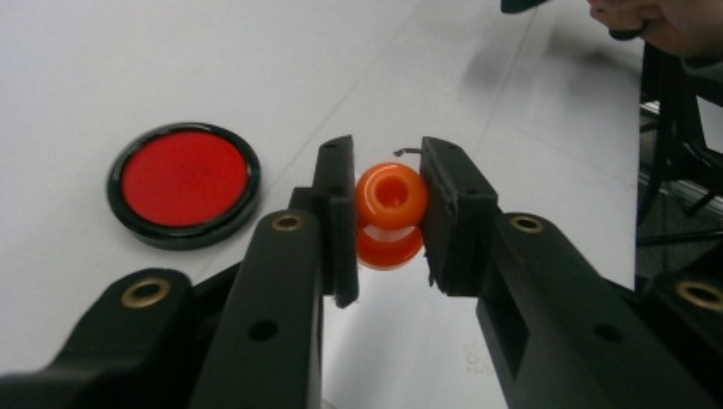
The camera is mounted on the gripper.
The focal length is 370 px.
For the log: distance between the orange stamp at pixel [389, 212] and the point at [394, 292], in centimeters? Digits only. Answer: 9.1
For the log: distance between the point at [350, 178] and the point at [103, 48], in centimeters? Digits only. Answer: 23.1
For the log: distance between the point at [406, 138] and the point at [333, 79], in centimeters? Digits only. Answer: 6.7
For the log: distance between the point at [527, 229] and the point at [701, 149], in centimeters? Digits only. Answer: 91.4
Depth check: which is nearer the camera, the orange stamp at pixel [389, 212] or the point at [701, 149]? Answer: orange stamp at pixel [389, 212]
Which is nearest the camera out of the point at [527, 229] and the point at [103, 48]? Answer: point at [527, 229]
